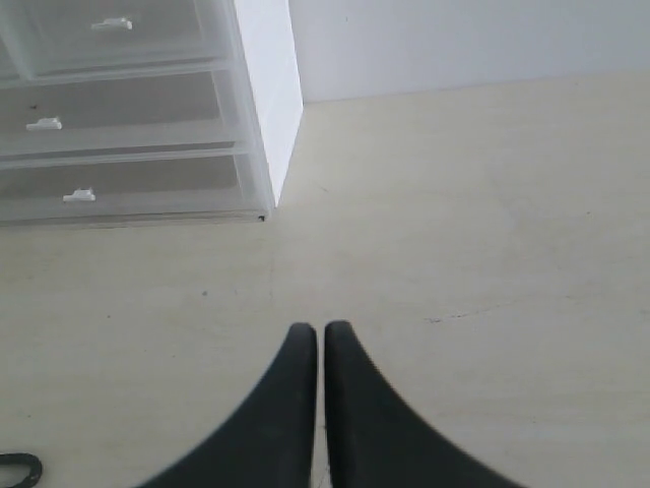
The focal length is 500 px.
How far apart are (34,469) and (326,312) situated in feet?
0.662

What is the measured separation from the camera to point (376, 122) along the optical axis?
606 mm

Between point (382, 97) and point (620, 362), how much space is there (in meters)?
0.447

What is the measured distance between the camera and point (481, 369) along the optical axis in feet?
1.031

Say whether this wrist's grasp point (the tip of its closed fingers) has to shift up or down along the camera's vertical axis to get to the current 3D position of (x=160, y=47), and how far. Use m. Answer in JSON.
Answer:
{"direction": "up", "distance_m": 0.169}

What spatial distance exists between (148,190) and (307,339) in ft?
1.355

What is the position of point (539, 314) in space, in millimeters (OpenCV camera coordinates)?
(147, 62, 343)

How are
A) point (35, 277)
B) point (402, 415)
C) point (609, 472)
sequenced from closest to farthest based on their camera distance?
point (402, 415) → point (609, 472) → point (35, 277)

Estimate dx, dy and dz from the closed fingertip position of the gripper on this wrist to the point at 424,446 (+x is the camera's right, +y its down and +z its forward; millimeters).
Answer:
(14, -1, -51)

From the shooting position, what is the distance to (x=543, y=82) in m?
0.642

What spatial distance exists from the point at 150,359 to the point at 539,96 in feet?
1.729

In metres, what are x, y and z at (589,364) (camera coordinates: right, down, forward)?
(0.162, 0.086, 0.308)

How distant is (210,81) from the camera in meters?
0.408

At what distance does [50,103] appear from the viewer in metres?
0.423

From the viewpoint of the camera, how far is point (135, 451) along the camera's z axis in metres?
0.297

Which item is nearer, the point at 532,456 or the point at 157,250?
the point at 532,456

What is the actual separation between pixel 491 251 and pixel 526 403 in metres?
0.135

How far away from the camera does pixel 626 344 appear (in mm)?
316

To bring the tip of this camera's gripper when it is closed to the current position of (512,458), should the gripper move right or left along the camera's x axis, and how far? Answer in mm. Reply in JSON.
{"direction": "right", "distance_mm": 101}

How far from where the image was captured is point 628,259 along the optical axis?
0.375 meters

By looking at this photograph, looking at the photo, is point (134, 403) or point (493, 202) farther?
point (493, 202)

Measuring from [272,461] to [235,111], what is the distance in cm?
38.3

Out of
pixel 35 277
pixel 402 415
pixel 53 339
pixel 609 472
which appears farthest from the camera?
pixel 35 277

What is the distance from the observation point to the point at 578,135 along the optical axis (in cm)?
52.6

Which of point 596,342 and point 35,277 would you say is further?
point 35,277

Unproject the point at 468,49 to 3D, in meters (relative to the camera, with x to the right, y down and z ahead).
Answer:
(0.178, -0.214, 0.618)

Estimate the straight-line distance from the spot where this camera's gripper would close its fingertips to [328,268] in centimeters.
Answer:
28.4
